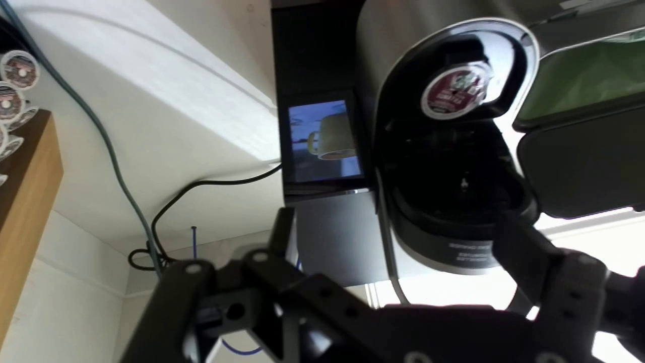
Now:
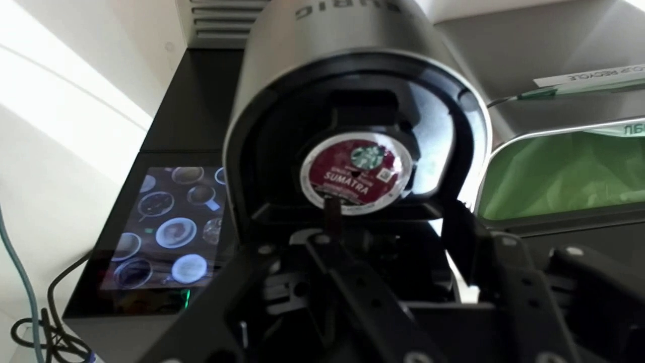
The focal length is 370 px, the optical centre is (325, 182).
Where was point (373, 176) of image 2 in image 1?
[465, 92]
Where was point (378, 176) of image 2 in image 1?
[468, 92]
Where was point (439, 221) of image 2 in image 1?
[500, 117]
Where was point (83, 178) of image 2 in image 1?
[179, 127]
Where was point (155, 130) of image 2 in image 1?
[282, 80]
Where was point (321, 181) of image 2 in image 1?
[434, 99]
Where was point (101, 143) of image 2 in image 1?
[193, 96]
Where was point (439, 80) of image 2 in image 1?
[509, 30]
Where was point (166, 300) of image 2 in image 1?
[335, 185]
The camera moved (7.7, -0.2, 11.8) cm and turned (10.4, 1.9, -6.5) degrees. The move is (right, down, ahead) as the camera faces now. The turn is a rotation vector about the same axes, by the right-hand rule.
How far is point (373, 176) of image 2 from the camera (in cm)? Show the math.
Same point in image 1: (465, 92)
Lens distortion: small
Without the rotation = (465, 92) rotated by (-10.4, -1.9, 6.5) degrees = (453, 176)
Disparity in x = 453 - 373 = 80 px
Pixels from centre = 453 - 325 = 128 px
Depth = (focal length × move right - pixels from centre × move ahead) / disparity = (370 × 7.7 - 128 × 11.8) / 80 = (2849 - 1510.4) / 80 = 1338.6 / 80 = 16.7 cm
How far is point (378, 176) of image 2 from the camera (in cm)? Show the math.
Same point in image 1: (468, 92)
Lens distortion: small
Without the rotation = (468, 92) rotated by (-10.4, -1.9, 6.5) degrees = (456, 177)
Disparity in x = 456 - 378 = 78 px
Pixels from centre = 456 - 325 = 131 px
Depth = (focal length × move right - pixels from centre × move ahead) / disparity = (370 × 7.7 - 131 × 11.8) / 78 = (2849 - 1545.8) / 78 = 1303.2 / 78 = 16.7 cm
